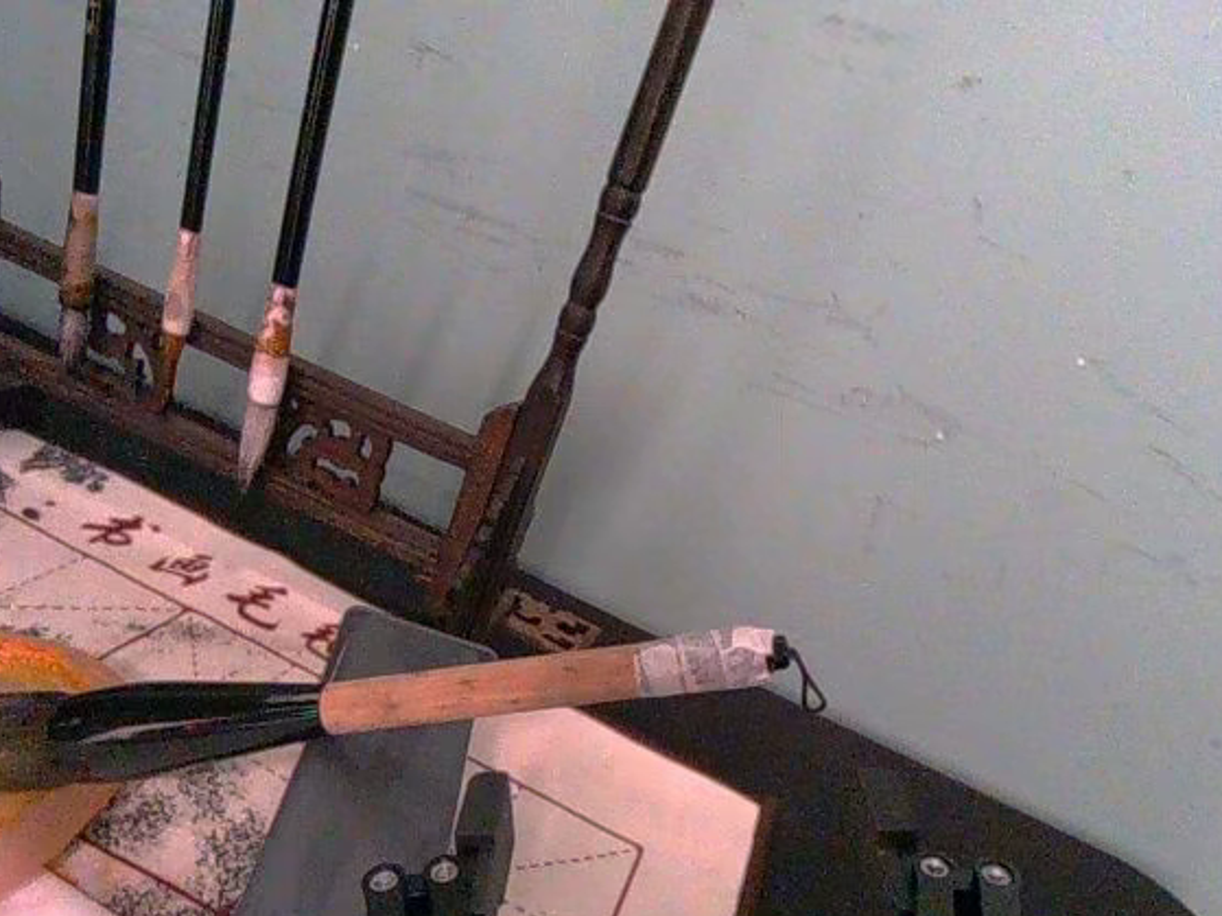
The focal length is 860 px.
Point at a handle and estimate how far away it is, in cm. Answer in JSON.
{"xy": [733, 656], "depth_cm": 20.4}
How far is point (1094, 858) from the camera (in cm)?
41.9
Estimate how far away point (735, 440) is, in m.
0.41
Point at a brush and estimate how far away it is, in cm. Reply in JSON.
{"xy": [267, 377], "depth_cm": 31.0}
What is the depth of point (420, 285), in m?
0.43
